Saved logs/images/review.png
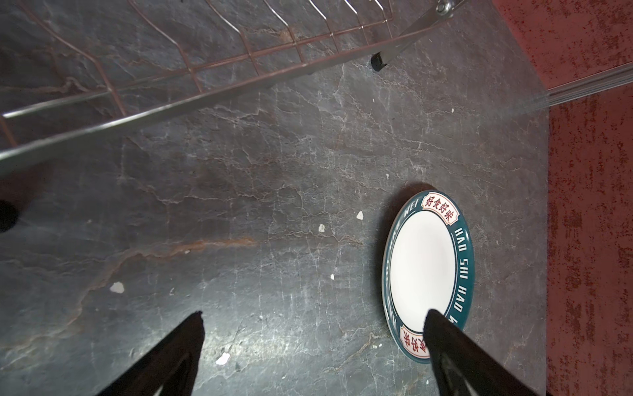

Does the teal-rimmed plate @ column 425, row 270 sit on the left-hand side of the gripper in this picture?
No

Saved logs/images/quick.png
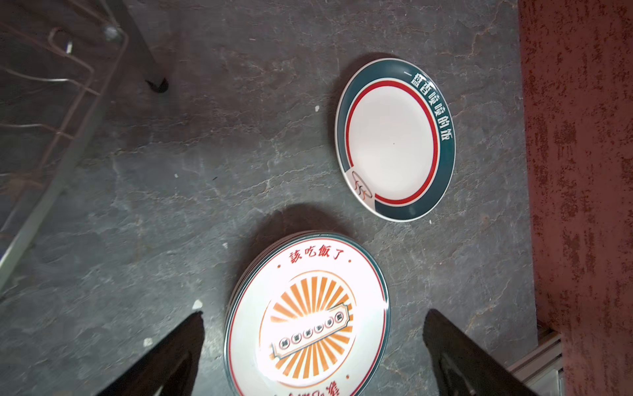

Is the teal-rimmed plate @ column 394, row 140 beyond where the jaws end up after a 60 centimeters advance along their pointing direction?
No

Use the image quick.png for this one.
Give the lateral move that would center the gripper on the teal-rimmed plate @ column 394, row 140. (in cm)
12 centimeters right

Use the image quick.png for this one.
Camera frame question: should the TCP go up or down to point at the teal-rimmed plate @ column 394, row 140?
Up

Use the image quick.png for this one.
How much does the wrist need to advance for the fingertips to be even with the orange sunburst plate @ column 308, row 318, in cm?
10 centimeters

